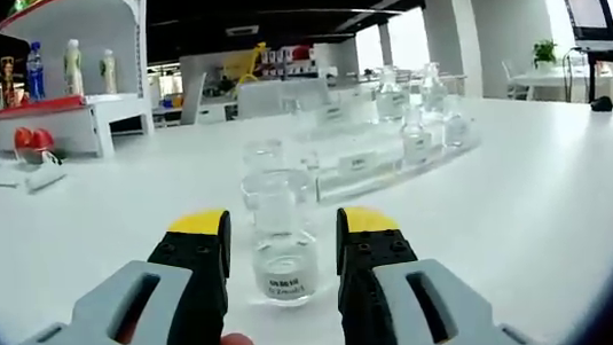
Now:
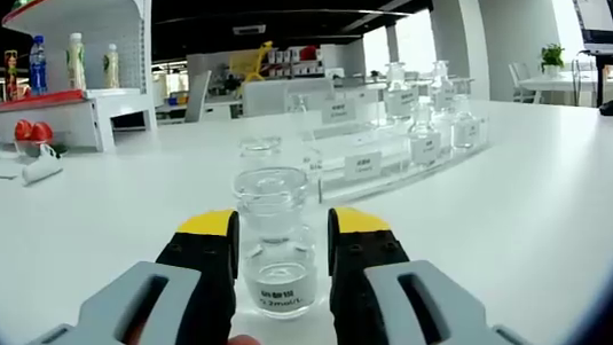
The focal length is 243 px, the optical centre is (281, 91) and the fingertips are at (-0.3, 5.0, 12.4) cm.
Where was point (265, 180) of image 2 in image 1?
[272, 181]
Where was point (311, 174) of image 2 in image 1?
[309, 175]
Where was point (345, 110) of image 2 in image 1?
[340, 113]
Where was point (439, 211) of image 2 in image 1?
[431, 206]
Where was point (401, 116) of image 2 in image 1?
[393, 117]
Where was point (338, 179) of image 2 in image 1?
[334, 178]
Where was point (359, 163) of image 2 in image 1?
[354, 163]
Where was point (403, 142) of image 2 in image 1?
[396, 142]
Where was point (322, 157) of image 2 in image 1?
[319, 158]
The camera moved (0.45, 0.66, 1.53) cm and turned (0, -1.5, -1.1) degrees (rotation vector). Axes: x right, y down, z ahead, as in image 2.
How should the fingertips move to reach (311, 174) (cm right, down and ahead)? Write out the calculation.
Match in image 1: (309, 175)
Lens distortion: small
Corrected for the turn = (309, 175) rotated by (0, 1.5, 1.1) degrees = (314, 176)
Parallax in x = 314 - 311 = 3 px, too small to triangulate
Estimated depth: about 25.5 cm
Right of the camera: about 3.3 cm
Down from the camera: about 9.1 cm
From the fingertips = (right, down, depth) - fingertips = (3.3, 9.1, 25.5) - (-0.3, 5.0, 12.4) = (3.6, 4.1, 13.1) cm
Between the fingers? no
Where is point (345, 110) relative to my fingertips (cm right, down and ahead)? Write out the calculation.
Match in image 1: (340, 113)
Lens distortion: small
Corrected for the turn = (340, 113) rotated by (0, 1.5, 1.1) degrees = (346, 114)
Parallax in y = 114 - 110 = 4 px, too small to triangulate
Estimated depth: about 30.9 cm
Right of the camera: about 8.4 cm
Down from the camera: about 2.4 cm
From the fingertips = (right, down, depth) - fingertips = (8.4, 2.4, 30.9) - (-0.3, 5.0, 12.4) = (8.7, -2.6, 18.5) cm
Between the fingers? no
